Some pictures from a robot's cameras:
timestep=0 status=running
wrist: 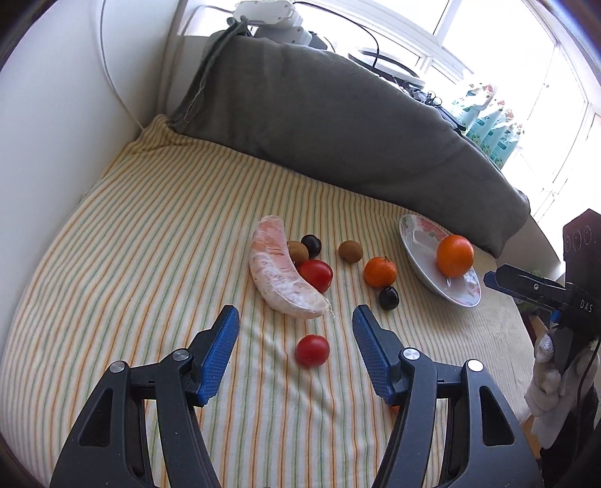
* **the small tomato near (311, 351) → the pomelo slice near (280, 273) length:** 6.9 centimeters
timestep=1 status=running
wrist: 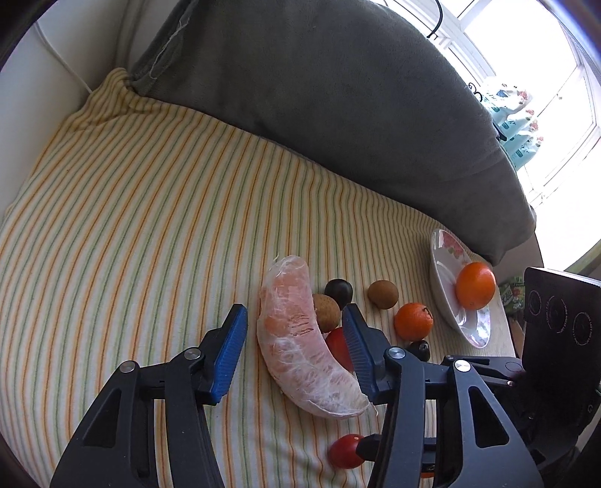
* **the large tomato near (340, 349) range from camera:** 13.4 centimeters
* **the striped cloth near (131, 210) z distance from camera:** 12.6 centimeters
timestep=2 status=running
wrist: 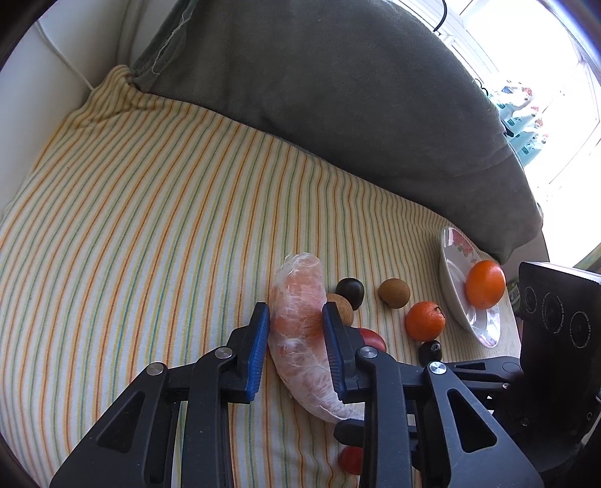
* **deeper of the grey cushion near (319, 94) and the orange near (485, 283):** the orange
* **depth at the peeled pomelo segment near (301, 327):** 11.0 centimeters
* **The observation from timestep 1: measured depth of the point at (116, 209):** 12.0 centimeters
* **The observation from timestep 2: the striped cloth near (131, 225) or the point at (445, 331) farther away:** the point at (445, 331)
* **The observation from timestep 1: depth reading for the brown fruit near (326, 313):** 14.1 centimeters
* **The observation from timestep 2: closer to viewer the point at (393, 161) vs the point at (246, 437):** the point at (246, 437)
